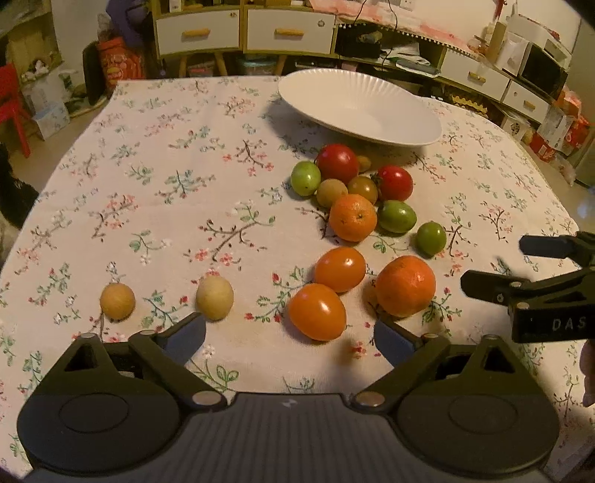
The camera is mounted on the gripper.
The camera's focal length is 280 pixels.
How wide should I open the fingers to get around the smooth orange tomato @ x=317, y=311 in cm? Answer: It measures about 3.7cm.
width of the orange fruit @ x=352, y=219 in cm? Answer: Maybe 3.5cm.
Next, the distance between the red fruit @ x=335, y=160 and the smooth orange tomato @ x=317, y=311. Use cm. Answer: Roughly 14.2cm in a straight line.
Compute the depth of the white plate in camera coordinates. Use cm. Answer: Its depth is about 34.0cm.
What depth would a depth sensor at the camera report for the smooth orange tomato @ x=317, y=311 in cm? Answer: I'd estimate 15.7cm.
